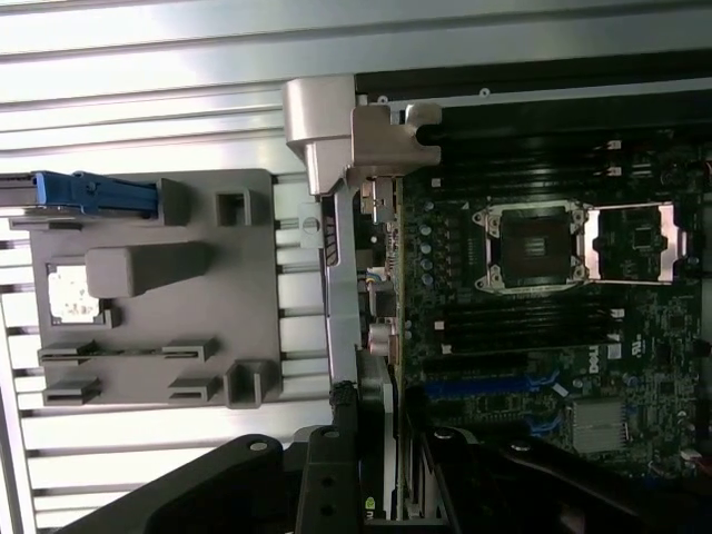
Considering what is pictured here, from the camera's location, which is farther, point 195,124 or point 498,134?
point 195,124

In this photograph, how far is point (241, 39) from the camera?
37.0 cm

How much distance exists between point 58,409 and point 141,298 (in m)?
0.141

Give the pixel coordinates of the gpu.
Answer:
[376, 384]

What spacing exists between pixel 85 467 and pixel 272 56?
1.374 ft

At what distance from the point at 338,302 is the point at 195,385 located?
0.213 m

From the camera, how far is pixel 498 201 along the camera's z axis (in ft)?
1.186

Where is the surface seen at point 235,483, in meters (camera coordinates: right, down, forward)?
(-0.025, 0.044, 0.090)

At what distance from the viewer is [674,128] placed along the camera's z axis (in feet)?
1.154

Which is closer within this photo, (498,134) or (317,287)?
(498,134)

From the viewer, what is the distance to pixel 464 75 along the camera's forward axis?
0.210 meters

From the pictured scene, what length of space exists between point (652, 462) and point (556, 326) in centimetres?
15.5

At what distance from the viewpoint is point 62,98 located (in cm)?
38.0

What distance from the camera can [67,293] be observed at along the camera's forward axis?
373mm

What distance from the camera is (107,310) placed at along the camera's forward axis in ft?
1.241

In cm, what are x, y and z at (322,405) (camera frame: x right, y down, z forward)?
(-3.0, 12.2, 40.2)

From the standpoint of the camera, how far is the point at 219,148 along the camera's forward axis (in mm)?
381

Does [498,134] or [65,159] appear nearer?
[498,134]
